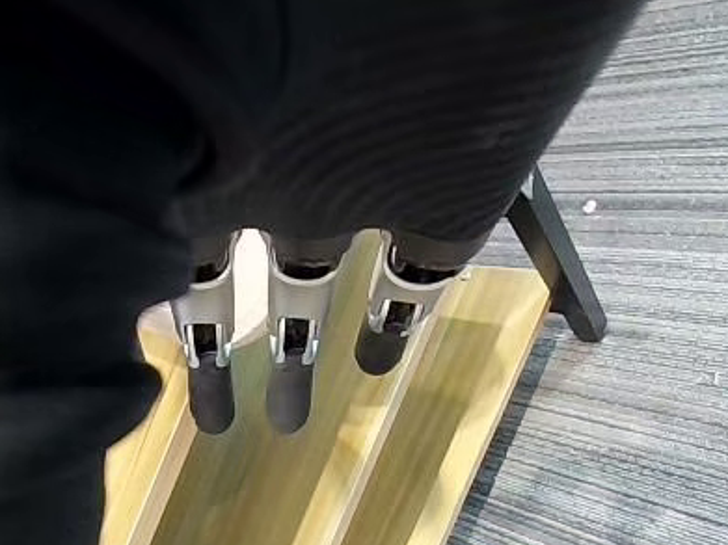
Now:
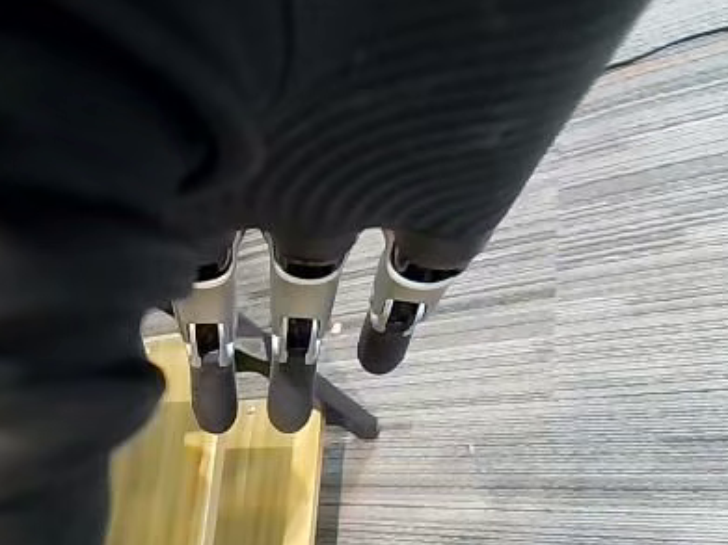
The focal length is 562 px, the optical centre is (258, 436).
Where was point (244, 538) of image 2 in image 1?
[416, 410]
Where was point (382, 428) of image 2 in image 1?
[609, 333]
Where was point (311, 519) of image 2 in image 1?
[498, 410]
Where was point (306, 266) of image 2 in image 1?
on the gripper
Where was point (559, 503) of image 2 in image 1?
out of view
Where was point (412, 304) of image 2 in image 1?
on the gripper
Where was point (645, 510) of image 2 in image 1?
out of view
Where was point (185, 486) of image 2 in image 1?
hidden
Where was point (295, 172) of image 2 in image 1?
on the gripper
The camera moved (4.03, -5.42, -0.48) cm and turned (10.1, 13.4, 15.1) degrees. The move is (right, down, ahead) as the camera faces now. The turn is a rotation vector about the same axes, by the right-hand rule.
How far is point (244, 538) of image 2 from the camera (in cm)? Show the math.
Match in image 1: (416, 410)
Lens distortion: small
Without the rotation = (416, 410) rotated by (-10.1, -13.4, -15.1) degrees = (283, 486)
Parallax in y = 486 - 538 = -52 px
Pixels from centre = 486 - 436 = 50 px
Depth = (focal length * move down - pixels from centre * move ahead) / parallax = (562 * (-5.42) - 50 * (-0.48)) / (-52) = (-3046.04 - (-24)) / (-52) = -3022.04 / (-52) = 58.1 cm
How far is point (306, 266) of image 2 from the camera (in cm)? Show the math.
Match in image 1: it moves with the camera, so can't triangulate
Estimated depth: about 11.3 cm
